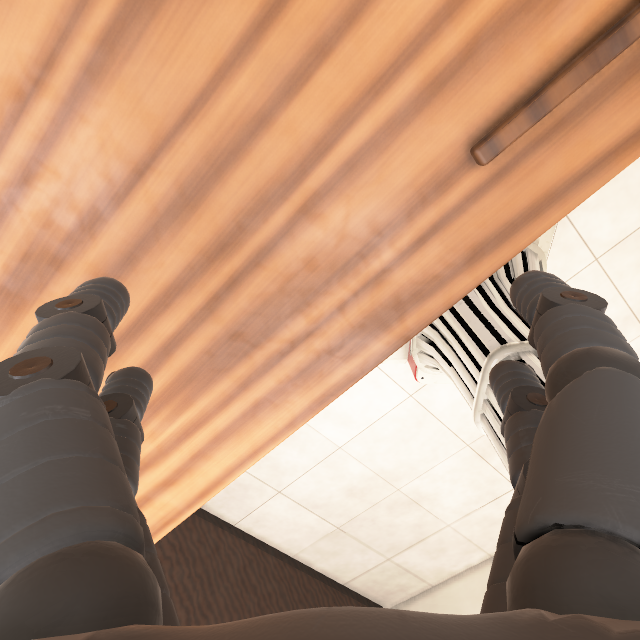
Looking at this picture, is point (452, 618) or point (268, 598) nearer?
point (452, 618)

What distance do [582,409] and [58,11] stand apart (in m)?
0.418

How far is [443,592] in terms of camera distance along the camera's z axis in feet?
6.780

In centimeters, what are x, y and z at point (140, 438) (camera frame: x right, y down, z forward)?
(-5.8, 3.8, 11.7)

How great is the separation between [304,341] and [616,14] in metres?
0.391

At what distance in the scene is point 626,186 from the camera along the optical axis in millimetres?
1114

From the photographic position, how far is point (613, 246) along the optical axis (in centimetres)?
120.1

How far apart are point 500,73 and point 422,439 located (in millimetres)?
1503

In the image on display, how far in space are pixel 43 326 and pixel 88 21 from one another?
0.326 metres

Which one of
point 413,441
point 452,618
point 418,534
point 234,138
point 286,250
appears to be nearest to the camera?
point 452,618

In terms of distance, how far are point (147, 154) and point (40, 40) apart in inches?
4.20

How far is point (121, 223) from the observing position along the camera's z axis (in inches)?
14.05

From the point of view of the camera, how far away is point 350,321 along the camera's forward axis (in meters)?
0.411

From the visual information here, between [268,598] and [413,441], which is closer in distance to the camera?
[413,441]

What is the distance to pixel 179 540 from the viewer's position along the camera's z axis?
1.586 metres

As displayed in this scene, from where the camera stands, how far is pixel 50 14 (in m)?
0.283

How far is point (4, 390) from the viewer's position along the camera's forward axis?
6.6 cm

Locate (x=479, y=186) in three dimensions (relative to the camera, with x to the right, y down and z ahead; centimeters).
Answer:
(15.2, -12.7, 34.6)

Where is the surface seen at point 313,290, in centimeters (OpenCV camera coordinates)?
(-0.7, -3.2, 39.3)

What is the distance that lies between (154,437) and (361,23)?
50.8 cm

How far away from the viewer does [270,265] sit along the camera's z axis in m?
0.379

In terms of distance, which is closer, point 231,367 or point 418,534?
point 231,367

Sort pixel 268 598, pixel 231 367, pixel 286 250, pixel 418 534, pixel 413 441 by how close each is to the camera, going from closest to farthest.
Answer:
pixel 286 250 < pixel 231 367 < pixel 413 441 < pixel 268 598 < pixel 418 534
